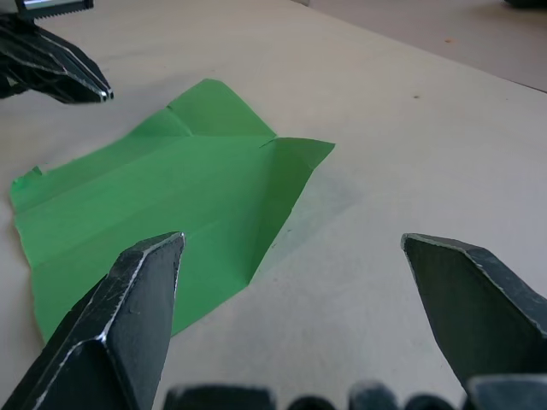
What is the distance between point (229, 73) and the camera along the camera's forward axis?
0.853 feet

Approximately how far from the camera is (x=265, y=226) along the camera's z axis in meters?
0.162

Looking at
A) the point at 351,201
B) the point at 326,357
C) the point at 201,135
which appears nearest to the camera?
the point at 326,357

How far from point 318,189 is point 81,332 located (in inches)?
5.03

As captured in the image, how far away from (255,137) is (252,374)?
0.136 meters

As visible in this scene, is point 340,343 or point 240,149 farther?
point 240,149

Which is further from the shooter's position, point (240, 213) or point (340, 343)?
point (240, 213)

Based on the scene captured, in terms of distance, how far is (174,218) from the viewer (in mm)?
173

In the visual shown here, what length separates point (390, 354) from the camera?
0.113 m

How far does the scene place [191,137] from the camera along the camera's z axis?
216mm

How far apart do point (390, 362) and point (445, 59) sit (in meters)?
0.223

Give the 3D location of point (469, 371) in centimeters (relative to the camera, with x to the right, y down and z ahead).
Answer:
(4.4, 3.8, 7.4)

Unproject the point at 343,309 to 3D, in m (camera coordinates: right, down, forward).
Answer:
(0.026, 0.040, 0.126)

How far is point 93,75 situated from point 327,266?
0.150m

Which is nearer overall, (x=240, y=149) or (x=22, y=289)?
(x=22, y=289)

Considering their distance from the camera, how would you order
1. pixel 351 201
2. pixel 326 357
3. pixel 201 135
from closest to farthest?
pixel 326 357
pixel 351 201
pixel 201 135

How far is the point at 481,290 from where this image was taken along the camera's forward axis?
0.068 metres

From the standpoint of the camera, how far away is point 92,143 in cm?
22.0

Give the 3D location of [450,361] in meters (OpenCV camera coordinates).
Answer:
(0.044, 0.039, 0.081)

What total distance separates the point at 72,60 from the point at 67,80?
0.011 m

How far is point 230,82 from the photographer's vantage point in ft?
0.828

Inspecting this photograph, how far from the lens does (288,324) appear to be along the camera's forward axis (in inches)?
4.92

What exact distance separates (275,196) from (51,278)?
4.43 inches
